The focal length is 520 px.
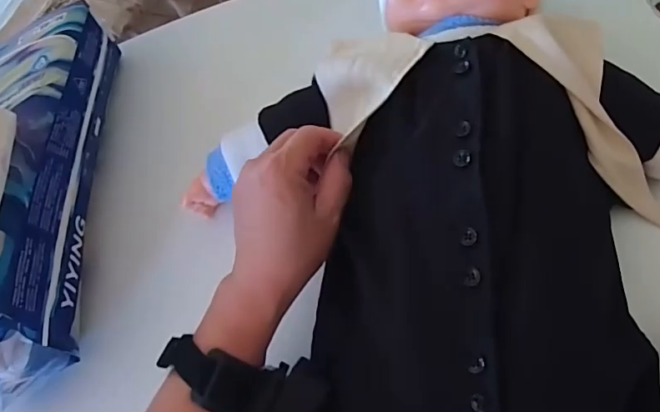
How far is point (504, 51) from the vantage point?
1.007 ft

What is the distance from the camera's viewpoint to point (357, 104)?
351mm

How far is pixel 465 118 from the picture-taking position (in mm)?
287

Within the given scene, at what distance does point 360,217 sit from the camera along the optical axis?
1.042ft

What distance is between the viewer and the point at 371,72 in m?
0.331

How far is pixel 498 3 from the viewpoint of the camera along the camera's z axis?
330mm

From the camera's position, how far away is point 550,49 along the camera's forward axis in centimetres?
30.3

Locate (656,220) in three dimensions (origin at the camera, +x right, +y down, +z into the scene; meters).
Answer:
(0.236, 0.006, 0.321)

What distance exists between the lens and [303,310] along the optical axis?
0.369 m

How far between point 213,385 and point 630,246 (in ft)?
0.965

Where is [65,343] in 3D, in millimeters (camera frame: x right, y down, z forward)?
(-231, 106, 386)

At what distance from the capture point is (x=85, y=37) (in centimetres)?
49.2

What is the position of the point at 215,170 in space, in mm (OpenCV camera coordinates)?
(-93, -29, 407)
